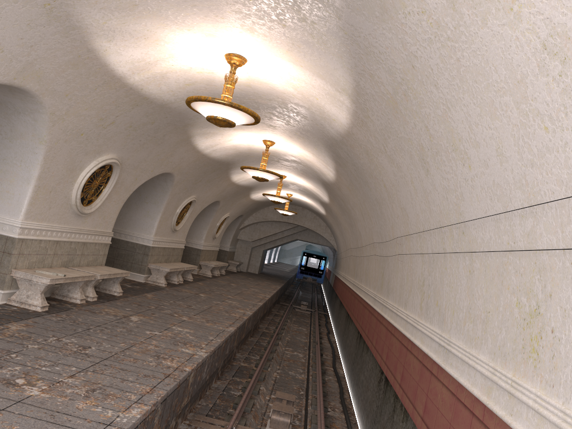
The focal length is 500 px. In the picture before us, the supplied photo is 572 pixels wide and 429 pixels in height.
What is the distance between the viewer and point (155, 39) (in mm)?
6120

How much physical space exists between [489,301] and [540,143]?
1.33 meters

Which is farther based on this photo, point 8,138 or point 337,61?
point 8,138

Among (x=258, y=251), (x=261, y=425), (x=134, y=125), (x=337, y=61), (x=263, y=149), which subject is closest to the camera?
(x=337, y=61)

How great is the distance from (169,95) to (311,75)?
292cm

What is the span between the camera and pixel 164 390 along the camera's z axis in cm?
503

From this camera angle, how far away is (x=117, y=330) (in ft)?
23.4

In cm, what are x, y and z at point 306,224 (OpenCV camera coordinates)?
(105, 51, 2560)

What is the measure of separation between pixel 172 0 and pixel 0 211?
4271 millimetres

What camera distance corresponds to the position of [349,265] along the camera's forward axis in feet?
55.0

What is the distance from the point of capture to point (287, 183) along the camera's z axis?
17887mm

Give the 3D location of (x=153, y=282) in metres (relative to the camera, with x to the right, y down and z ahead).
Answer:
(-3.53, 1.81, 13.24)

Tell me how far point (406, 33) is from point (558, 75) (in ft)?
5.04

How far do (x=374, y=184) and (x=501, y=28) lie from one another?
17.3 ft

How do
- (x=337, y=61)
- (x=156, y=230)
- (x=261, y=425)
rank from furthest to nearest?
(x=156, y=230)
(x=261, y=425)
(x=337, y=61)

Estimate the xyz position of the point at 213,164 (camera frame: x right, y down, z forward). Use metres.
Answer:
(-1.95, -1.34, 13.26)

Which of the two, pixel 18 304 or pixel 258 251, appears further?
pixel 258 251

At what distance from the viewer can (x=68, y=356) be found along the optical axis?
543 centimetres

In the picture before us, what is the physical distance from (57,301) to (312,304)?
21310 millimetres

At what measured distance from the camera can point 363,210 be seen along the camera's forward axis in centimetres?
1012

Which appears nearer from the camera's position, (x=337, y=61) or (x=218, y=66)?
(x=337, y=61)

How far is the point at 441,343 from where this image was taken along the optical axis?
4374 millimetres

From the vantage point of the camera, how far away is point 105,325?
7266mm
